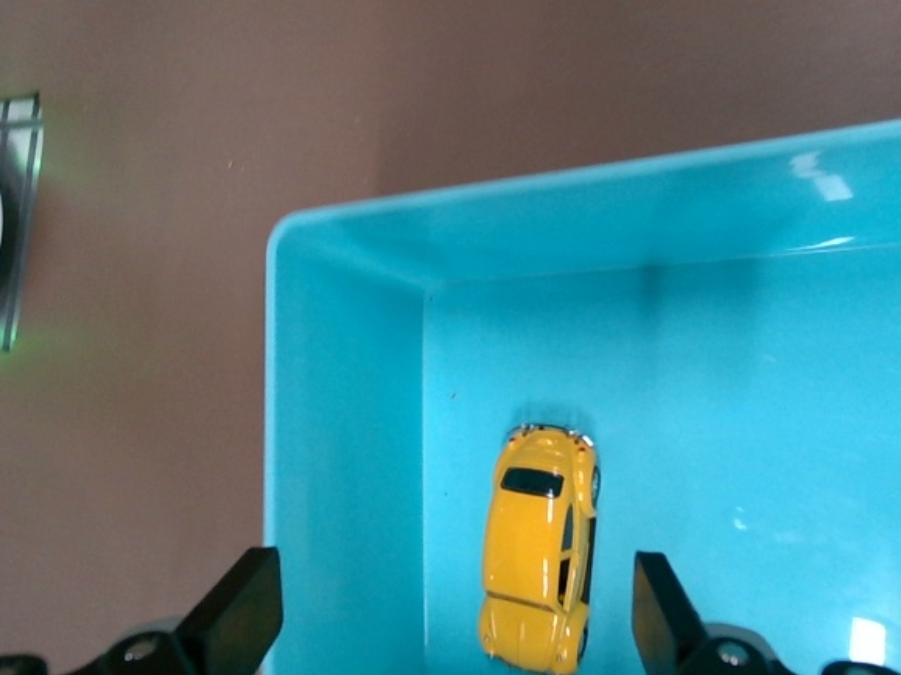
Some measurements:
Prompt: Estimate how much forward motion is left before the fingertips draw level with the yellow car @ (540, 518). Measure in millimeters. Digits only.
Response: 81

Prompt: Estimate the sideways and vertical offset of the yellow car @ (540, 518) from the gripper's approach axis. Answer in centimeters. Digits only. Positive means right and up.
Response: +2.8, -2.0

